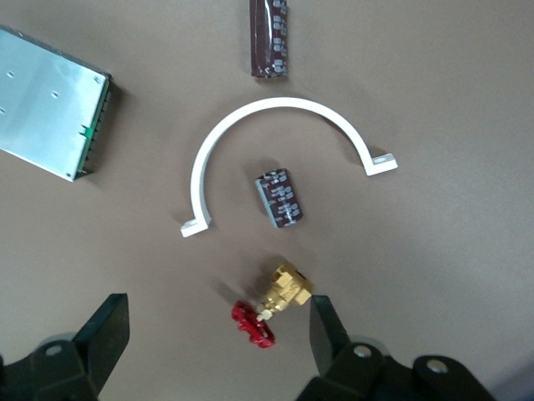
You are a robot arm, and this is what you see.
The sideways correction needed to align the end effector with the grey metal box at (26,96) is 17.3 cm to the left.
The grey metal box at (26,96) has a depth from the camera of 30.3 cm.
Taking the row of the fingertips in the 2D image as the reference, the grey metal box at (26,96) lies above it.
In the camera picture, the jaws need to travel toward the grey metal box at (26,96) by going up.
